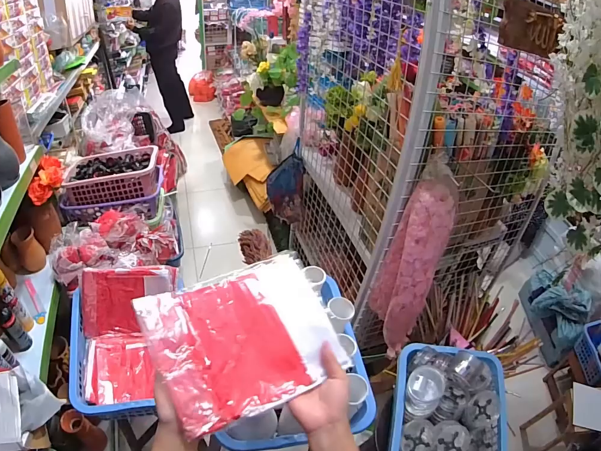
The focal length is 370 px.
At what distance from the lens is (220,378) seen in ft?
1.358

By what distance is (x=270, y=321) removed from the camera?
46.8 cm

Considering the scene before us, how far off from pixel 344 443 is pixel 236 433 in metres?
0.297

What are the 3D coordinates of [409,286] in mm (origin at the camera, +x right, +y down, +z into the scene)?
(324, 174, 1032)

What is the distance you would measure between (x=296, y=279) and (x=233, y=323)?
109 mm

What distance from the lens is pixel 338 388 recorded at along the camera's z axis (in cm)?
41.7

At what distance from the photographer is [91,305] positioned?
83.5 cm

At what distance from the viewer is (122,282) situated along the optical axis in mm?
880

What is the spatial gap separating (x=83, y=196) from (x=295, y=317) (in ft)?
4.013

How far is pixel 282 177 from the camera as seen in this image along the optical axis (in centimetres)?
183.7

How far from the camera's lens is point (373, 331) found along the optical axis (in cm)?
142.3

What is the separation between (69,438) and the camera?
0.904 metres

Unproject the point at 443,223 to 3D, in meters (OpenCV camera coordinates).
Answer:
(0.396, -0.004, 0.952)

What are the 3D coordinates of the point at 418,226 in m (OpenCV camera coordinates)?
(0.318, 0.003, 0.946)

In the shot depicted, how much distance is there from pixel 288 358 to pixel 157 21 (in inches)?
112.44

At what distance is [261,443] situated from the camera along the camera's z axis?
581 millimetres
